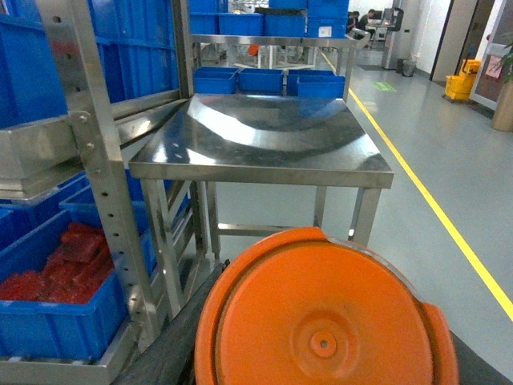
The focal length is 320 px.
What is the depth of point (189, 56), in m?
1.094
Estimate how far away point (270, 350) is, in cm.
6.5
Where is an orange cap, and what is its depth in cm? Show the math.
Pixel: (307, 309)
Endpoints: (205, 306), (434, 306)
Size in pixels = 434 - 205 = 229 px
Physical size ≈ 4.8 cm
Depth = focal length × physical size / size in pixels = 320 × 4.8 / 229 = 6.7 cm
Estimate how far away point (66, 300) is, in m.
0.825
